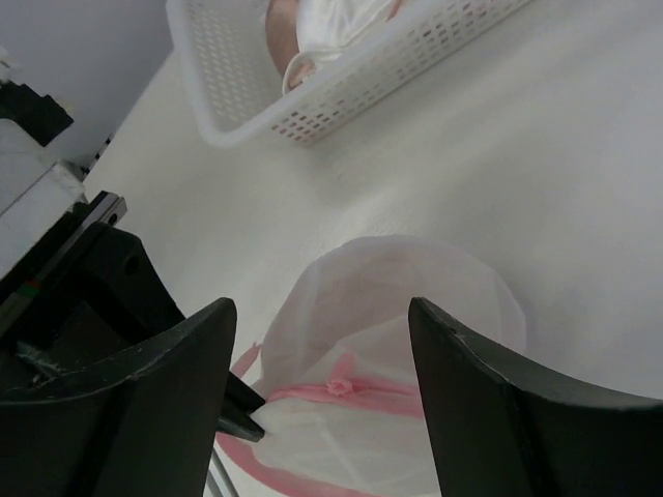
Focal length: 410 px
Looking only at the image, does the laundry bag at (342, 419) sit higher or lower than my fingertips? In the image, the laundry bag at (342, 419) appears lower than the fingertips.
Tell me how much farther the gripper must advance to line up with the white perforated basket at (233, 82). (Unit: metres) 0.293 m along the approach axis.
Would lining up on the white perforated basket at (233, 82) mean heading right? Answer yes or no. no
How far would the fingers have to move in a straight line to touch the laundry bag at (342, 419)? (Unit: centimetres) I estimate 6.9 cm.
